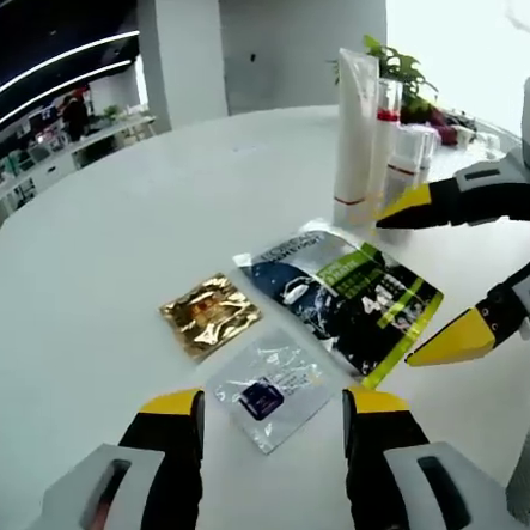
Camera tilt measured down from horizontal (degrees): 42°
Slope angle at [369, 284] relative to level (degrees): 2°
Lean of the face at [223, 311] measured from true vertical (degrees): 90°
